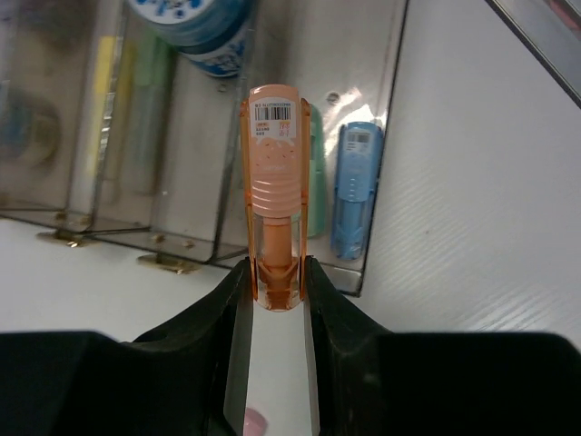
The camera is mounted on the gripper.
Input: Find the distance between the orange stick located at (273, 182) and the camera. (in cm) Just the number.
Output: 13.7
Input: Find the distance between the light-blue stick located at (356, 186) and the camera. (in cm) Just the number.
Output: 22.2
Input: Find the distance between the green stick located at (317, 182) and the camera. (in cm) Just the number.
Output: 23.4
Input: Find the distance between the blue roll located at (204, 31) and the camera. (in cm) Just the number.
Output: 19.3
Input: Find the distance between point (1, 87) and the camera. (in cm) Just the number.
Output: 24.2
